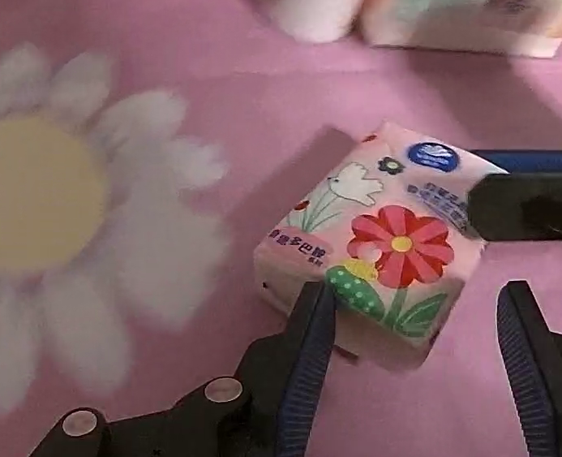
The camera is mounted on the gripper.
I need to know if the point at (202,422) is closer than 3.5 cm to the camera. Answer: nope
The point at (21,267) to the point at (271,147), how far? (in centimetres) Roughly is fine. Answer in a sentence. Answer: The distance separating the point at (21,267) and the point at (271,147) is roughly 10 cm.
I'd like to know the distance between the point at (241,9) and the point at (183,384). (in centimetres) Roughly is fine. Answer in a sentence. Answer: The vector from the point at (241,9) to the point at (183,384) has a length of 16 cm.
